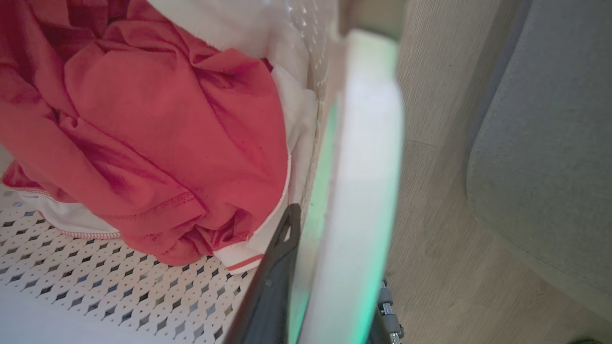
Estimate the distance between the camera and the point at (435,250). It's 42.1 cm away.
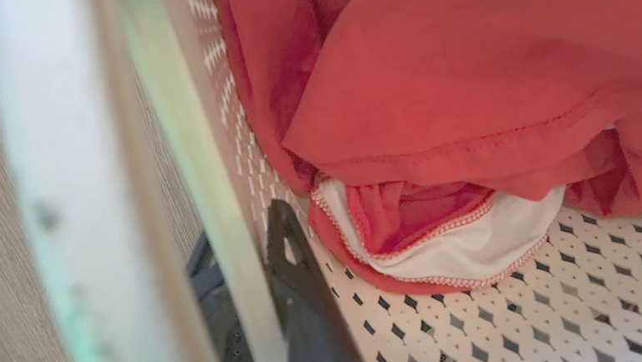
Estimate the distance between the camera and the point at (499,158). It's 13.9 cm away.
